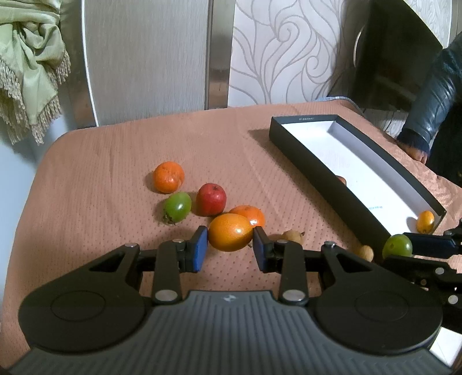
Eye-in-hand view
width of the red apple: 3.2 cm
